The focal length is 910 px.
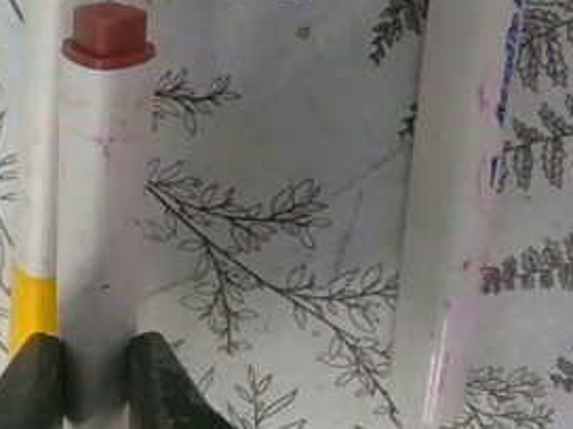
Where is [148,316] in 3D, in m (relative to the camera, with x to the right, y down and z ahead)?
(-0.025, 0.019, 0.164)

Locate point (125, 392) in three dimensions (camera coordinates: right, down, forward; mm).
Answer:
(-26, 28, 143)

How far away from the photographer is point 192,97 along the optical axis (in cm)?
14.9

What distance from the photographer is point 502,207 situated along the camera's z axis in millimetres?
154

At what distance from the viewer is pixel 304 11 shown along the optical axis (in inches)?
5.65

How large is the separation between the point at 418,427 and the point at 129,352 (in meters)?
0.06

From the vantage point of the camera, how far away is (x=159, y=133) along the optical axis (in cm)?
15.2

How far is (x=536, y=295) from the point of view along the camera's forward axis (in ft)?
0.52

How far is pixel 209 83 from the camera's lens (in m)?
0.15

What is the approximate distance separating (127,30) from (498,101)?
0.05 metres

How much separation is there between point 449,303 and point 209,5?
0.193 ft

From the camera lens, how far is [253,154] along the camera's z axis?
0.15 metres

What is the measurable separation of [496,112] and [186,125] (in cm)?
4.8

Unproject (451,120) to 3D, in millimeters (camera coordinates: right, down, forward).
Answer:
(22, -13, 134)

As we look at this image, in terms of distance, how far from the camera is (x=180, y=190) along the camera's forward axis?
155 millimetres

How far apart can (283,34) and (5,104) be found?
0.158ft

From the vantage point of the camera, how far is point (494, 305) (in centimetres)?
16.0
